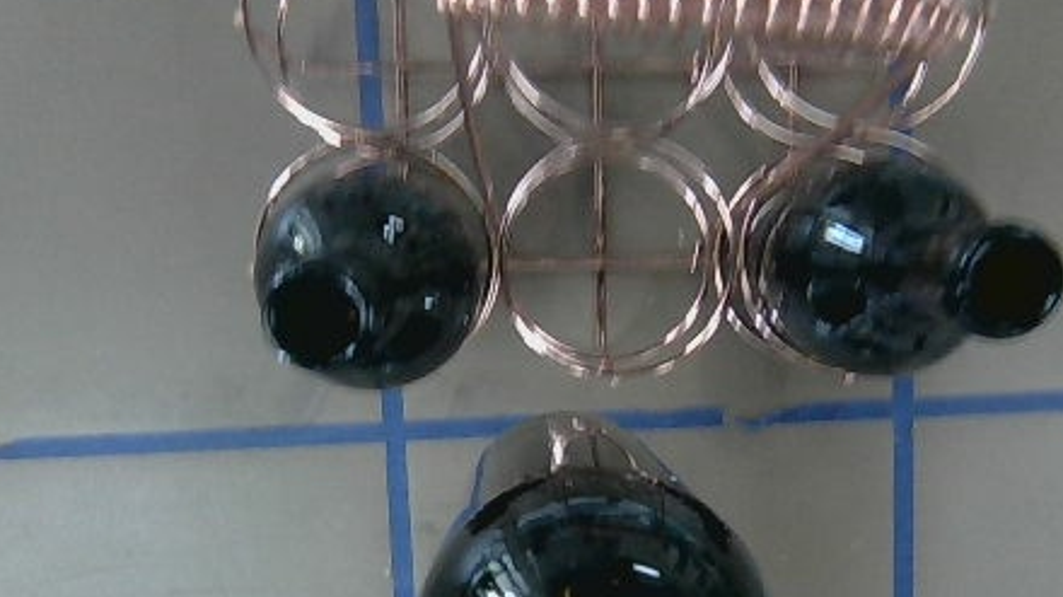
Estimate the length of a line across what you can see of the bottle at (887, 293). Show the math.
Real span ≈ 6.6 cm
Edges: (849, 371), (946, 177)
Apparent span = sqrt((946 - 849)^2 + (371 - 177)^2) = 217 px
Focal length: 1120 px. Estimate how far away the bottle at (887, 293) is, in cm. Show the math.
Distance = focal length * real span / apparent span = 1120 * 6.6 / 217 = 34.1 cm
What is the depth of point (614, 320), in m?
0.52
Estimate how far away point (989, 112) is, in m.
0.51
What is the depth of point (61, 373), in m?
0.52
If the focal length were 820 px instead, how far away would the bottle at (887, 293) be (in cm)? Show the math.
Distance = focal length * real span / apparent span = 820 * 6.6 / 217 = 24.9 cm
